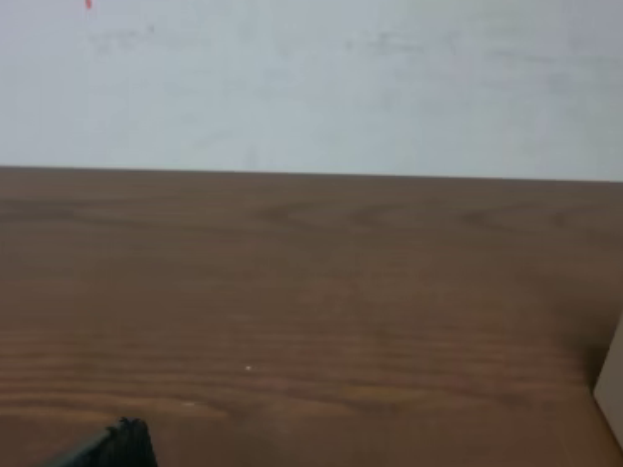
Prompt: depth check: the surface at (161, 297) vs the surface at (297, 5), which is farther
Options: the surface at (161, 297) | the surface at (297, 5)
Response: the surface at (297, 5)

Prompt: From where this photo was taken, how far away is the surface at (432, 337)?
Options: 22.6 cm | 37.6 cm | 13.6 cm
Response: 37.6 cm

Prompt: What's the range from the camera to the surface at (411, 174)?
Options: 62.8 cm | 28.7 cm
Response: 62.8 cm

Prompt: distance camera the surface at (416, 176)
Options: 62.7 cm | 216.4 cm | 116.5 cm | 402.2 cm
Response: 62.7 cm

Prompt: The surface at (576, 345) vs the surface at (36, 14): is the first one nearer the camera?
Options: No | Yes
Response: Yes

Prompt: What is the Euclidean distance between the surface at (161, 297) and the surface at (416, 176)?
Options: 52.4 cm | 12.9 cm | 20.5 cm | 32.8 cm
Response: 32.8 cm

